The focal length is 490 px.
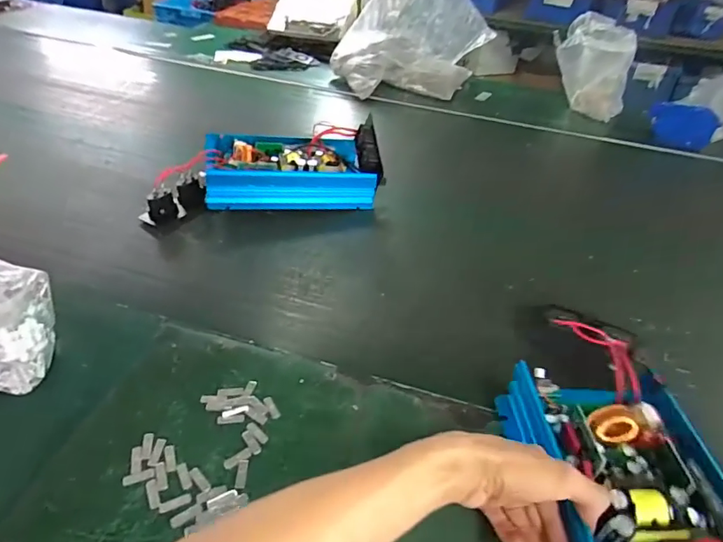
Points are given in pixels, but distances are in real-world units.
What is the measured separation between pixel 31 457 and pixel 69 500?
0.066 m

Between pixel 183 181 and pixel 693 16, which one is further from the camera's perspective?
pixel 693 16

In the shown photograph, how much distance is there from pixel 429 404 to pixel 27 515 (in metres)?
0.364

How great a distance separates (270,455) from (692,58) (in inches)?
95.67

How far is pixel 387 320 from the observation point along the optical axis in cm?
70.4

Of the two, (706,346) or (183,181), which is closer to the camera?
(183,181)

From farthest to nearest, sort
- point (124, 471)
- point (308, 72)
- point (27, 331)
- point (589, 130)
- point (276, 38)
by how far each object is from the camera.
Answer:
point (276, 38) > point (308, 72) > point (589, 130) > point (27, 331) > point (124, 471)

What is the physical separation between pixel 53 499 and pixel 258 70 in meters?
1.068

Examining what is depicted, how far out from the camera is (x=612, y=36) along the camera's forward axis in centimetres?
99.4

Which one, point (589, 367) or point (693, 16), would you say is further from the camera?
point (693, 16)

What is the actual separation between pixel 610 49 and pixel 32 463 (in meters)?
1.176

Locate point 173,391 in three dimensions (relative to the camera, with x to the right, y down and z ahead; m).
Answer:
(-0.192, 0.123, 0.510)

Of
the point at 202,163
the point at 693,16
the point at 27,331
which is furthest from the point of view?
the point at 693,16

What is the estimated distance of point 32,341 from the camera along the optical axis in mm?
512

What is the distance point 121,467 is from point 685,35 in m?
2.543

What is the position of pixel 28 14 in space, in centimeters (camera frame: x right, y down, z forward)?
(-103.1, -79.6, 153.0)

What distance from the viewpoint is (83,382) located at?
20.20 inches

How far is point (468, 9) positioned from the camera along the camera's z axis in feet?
3.574

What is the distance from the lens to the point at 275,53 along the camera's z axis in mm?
1302

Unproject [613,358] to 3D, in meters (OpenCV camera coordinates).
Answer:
(0.257, 0.089, 0.493)

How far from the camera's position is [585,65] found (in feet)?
3.337

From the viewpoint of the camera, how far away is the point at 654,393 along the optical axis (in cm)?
47.7

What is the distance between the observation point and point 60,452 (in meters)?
0.458
